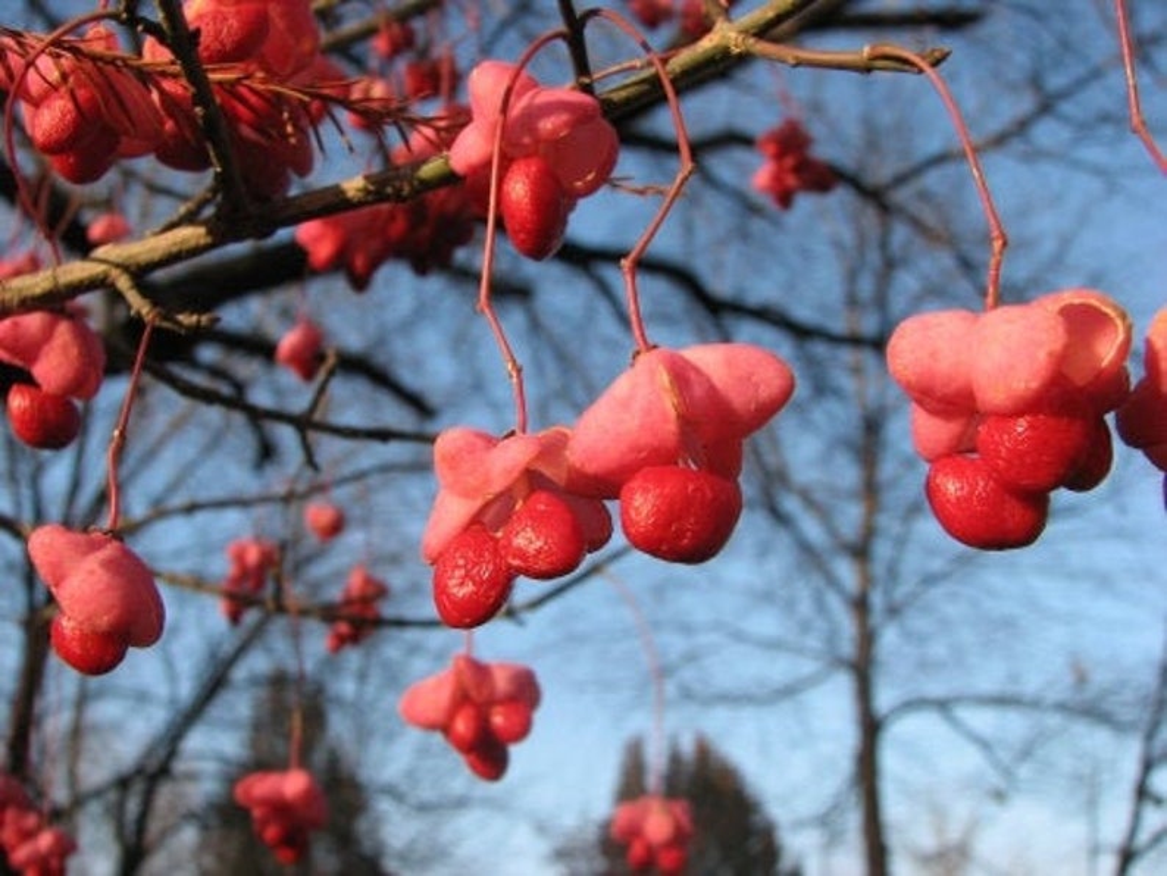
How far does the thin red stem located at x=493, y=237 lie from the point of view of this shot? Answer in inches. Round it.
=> 5 in.
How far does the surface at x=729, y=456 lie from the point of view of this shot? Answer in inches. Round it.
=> 5 in.
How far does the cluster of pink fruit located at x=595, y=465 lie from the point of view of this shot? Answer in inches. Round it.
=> 5 in.
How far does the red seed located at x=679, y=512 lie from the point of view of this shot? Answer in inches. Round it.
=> 5 in.
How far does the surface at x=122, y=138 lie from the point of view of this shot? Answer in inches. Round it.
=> 6 in.
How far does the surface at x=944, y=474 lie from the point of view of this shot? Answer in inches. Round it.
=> 5 in.
